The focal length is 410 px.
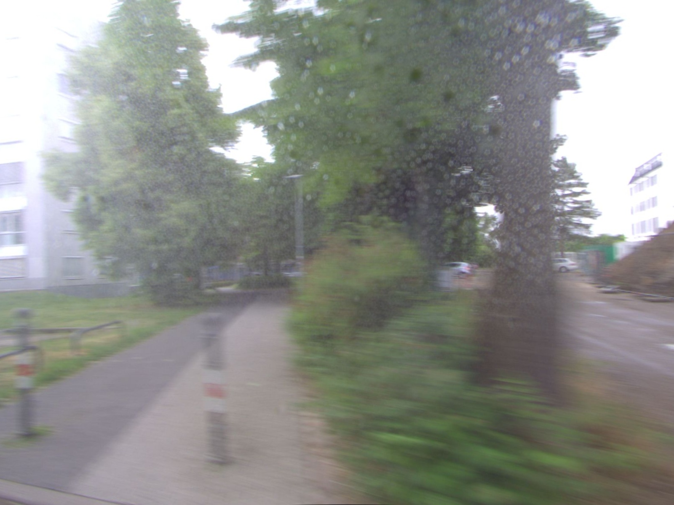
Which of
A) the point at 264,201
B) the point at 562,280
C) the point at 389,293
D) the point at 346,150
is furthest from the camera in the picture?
the point at 264,201

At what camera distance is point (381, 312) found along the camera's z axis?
5391 millimetres

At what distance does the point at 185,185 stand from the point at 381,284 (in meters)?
14.2

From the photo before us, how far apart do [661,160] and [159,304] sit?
289 feet

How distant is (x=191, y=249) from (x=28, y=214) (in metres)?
18.7

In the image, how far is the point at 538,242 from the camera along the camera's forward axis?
256 cm

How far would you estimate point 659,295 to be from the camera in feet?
45.2

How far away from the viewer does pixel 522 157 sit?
268 centimetres

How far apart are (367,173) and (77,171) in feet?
53.9

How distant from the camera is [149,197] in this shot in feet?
52.8

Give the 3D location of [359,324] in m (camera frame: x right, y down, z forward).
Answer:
(0.27, 0.83, 4.93)

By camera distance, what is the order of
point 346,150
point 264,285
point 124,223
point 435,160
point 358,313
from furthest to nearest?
point 264,285 → point 124,223 → point 358,313 → point 435,160 → point 346,150

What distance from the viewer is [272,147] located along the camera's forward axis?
3.35 meters

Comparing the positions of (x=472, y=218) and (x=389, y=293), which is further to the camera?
(x=472, y=218)

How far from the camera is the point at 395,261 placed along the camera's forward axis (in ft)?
18.7

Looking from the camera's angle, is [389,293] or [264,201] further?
[264,201]

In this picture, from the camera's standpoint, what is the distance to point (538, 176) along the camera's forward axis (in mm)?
2618

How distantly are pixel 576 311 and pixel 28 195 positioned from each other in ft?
111

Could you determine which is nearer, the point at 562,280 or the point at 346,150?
the point at 562,280

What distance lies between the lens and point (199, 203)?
16776 mm

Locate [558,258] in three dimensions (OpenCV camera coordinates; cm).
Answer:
(138, 3, 257)

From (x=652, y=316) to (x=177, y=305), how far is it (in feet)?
54.6

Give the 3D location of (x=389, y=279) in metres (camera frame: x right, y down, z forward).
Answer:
(0.64, 0.31, 4.95)
